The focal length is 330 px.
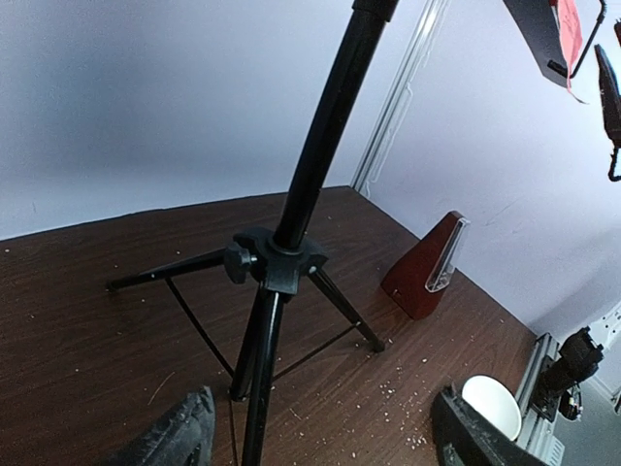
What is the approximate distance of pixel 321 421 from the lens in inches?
14.26

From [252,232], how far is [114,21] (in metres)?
0.427

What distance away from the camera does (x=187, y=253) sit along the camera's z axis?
524 millimetres

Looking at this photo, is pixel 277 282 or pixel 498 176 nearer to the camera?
pixel 277 282

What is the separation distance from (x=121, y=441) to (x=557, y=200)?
0.921 meters

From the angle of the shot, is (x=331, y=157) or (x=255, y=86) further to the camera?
(x=255, y=86)

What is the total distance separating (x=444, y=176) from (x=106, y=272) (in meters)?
0.822

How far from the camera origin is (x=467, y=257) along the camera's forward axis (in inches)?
32.78

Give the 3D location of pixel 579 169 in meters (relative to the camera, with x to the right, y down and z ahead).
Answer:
(0.607, -0.171, 0.581)

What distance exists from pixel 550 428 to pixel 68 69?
100.2cm

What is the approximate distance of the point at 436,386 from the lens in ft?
1.514

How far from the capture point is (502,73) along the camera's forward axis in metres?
0.660

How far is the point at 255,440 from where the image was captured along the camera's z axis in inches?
7.38

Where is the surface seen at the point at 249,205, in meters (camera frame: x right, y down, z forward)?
(-0.156, -0.084, 0.717)

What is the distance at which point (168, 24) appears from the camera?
401mm

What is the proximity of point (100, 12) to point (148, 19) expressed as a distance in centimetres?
8.0

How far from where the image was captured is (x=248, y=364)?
29.4cm

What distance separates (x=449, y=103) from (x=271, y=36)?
50.9 cm

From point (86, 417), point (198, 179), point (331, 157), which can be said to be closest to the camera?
point (331, 157)

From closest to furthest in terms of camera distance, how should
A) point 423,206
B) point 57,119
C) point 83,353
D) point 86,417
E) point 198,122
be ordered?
point 86,417
point 83,353
point 57,119
point 198,122
point 423,206

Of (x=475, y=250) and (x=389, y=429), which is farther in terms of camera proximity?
(x=475, y=250)

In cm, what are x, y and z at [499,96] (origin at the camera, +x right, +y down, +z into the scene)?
(45.4, -36.9, 68.3)

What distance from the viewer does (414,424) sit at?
1.289 feet
